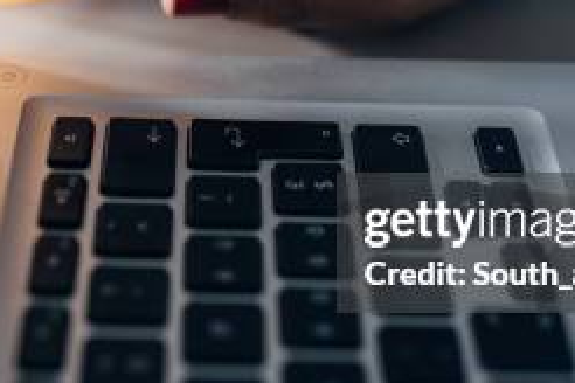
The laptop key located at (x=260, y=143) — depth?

31.9 cm

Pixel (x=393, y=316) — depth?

28.9 cm

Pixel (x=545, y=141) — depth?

33.3 cm

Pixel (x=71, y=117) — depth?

32.5 cm

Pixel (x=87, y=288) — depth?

29.1 cm

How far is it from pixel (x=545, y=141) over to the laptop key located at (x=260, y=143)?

6.5 cm

